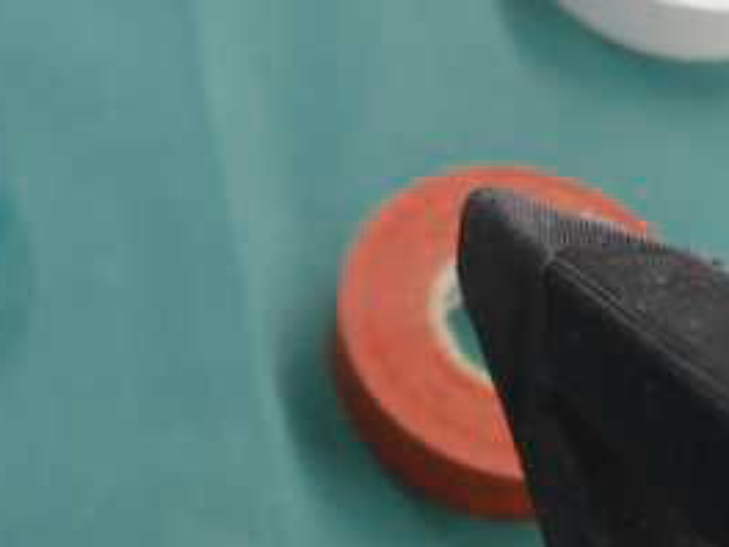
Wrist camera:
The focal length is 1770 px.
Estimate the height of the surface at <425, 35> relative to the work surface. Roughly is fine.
0 inches

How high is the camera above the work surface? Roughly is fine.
13 inches

